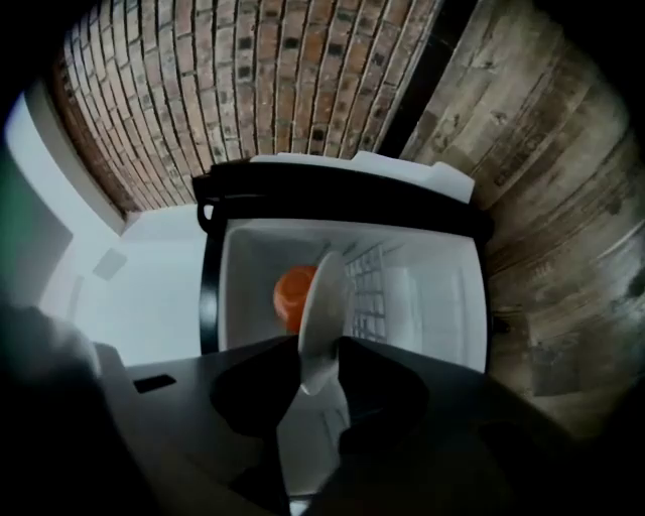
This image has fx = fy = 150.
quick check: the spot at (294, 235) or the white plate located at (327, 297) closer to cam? The white plate located at (327, 297).
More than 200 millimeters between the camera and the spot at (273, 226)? No.
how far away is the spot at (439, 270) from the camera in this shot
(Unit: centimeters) 28.4 centimeters.
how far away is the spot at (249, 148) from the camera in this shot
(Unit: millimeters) 424 millimeters.
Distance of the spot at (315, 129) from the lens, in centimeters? 40.2 centimeters.
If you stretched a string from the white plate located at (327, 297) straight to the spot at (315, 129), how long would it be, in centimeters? 53.7 centimeters.
